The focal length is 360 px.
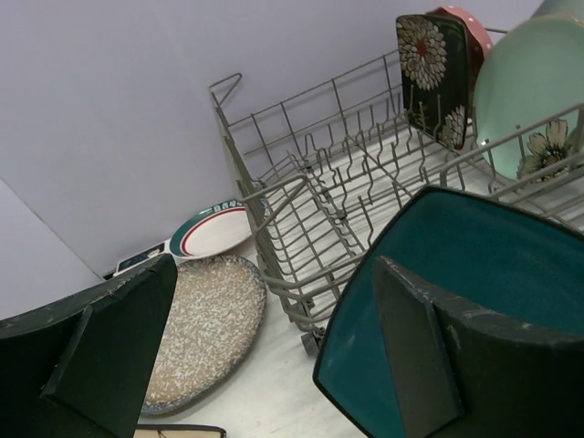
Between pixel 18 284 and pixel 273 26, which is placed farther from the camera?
pixel 273 26

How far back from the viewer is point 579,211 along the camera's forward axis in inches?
17.66

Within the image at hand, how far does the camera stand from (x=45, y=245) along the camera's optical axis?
65.3cm

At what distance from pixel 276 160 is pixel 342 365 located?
1.794ft

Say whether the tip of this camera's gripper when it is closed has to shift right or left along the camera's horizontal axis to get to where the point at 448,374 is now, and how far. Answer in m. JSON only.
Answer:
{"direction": "right", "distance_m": 0.041}

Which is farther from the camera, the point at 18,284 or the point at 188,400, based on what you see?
the point at 18,284

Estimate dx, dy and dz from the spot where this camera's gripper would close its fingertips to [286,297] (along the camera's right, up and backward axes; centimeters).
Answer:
(0.7, -5.7, -20.2)

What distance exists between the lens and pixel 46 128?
603 mm

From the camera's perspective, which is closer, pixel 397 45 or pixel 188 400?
pixel 188 400

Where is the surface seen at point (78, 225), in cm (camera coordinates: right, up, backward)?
(-41.4, -0.7, -71.0)

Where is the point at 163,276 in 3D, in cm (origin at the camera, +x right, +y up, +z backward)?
(-4.6, -2.0, -13.6)

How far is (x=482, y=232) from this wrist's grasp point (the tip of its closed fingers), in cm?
13.8

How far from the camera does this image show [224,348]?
1.603 feet

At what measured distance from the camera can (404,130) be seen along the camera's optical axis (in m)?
0.72

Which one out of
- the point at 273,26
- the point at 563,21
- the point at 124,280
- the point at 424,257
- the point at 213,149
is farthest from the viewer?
the point at 213,149

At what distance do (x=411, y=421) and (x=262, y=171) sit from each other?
0.68m

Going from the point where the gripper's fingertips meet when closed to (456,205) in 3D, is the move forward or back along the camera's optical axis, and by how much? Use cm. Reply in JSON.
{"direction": "forward", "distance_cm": 7.0}

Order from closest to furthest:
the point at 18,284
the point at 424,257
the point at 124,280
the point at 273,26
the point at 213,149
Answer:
1. the point at 124,280
2. the point at 424,257
3. the point at 18,284
4. the point at 273,26
5. the point at 213,149

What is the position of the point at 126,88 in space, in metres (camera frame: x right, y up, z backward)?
(-0.270, 0.229, -0.606)

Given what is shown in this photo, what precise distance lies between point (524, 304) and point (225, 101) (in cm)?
58.8

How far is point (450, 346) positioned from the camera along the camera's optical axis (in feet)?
0.25

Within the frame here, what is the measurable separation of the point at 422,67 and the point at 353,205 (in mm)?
261

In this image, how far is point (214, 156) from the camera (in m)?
0.71

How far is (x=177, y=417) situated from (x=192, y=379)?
0.05 m

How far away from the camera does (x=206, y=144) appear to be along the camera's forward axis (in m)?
0.70

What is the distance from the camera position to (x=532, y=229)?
19.9cm

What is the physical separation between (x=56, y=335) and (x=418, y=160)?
2.062ft
